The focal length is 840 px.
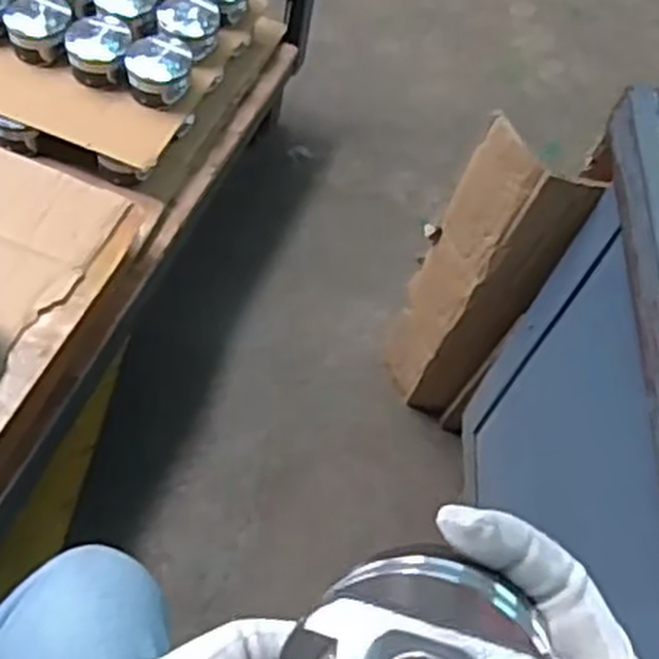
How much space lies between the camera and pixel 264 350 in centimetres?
122.4

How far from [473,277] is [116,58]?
1.855 ft

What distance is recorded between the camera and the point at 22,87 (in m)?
1.10

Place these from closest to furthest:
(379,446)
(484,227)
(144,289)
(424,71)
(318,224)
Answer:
(484,227), (144,289), (379,446), (318,224), (424,71)

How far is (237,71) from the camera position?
1206mm

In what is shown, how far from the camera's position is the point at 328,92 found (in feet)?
5.08

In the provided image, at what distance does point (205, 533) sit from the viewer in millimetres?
1097

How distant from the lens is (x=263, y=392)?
1198 millimetres

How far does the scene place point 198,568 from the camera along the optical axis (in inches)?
41.93

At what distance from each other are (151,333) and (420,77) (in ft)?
2.44

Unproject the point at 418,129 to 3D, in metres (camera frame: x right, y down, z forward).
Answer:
(0.163, -0.365, 1.517)

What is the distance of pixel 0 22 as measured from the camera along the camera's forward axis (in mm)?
1097

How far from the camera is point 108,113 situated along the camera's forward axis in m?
1.08

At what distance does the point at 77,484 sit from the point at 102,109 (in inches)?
19.18

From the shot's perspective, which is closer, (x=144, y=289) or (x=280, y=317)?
(x=144, y=289)

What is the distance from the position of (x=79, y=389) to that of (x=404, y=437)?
18.02 inches

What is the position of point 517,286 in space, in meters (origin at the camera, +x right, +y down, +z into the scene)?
(0.183, -0.042, 0.822)

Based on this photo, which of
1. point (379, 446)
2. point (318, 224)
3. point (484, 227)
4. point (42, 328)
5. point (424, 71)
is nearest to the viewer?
point (484, 227)

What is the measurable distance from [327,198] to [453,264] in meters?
0.56

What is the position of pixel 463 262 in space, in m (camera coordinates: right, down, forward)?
(0.135, -0.068, 0.844)

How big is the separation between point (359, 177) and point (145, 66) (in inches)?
17.52

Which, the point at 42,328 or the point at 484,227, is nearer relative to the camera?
the point at 484,227

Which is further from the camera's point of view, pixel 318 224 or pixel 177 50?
pixel 318 224
